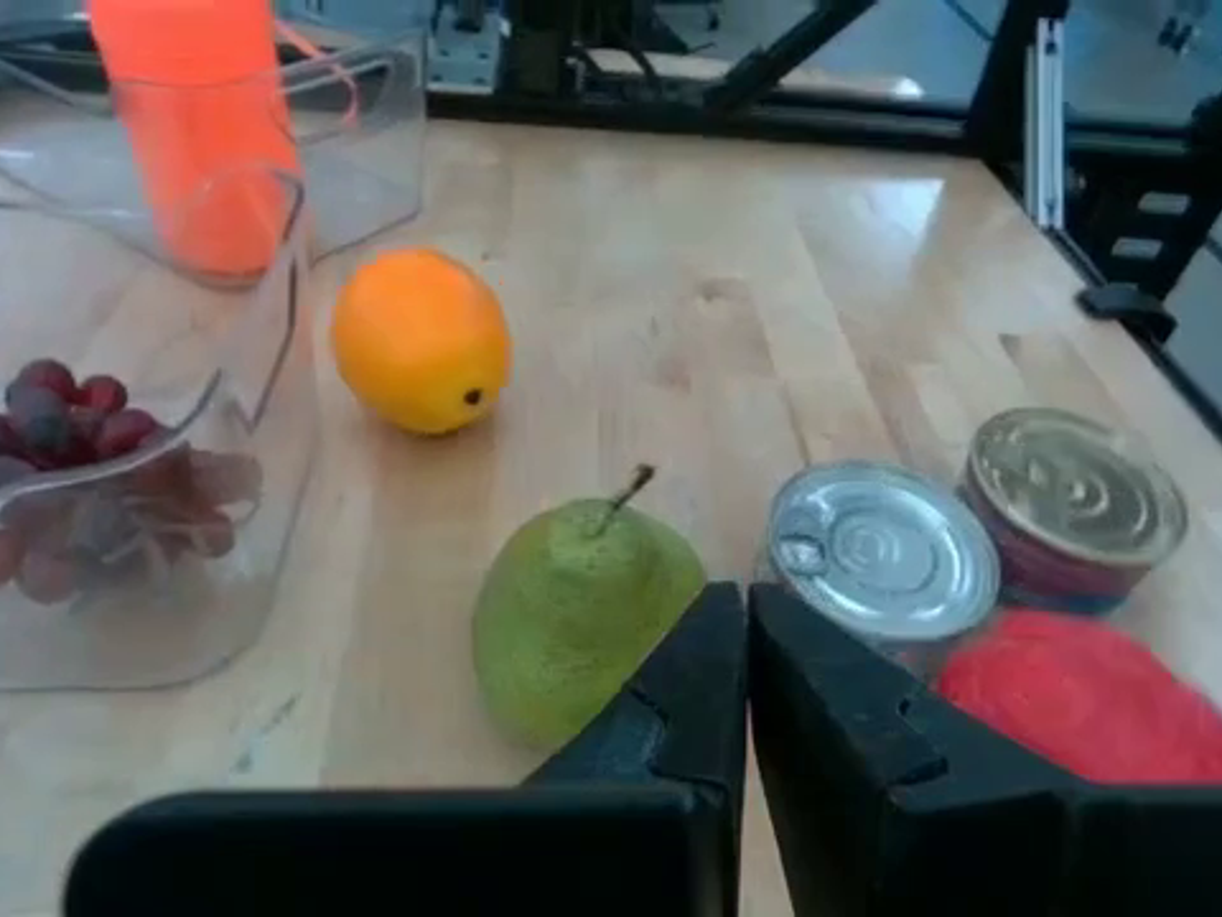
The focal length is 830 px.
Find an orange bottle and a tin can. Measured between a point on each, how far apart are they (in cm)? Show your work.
Orange bottle: at (189, 49), depth: about 34.9 cm
Tin can: at (1078, 505), depth: about 31.8 cm
Offset in the image plane: about 41.2 cm
Depth offset = 34.9 - 31.8 = 3.1 cm
Total distance = sqrt(offset in the image plane^2 + depth offset^2) = sqrt(41.2^2 + 3.1^2) = 41.3 cm
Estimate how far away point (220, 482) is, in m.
0.247
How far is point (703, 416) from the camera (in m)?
0.393
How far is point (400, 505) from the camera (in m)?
0.331
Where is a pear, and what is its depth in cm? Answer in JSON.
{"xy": [596, 576], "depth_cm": 24.0}
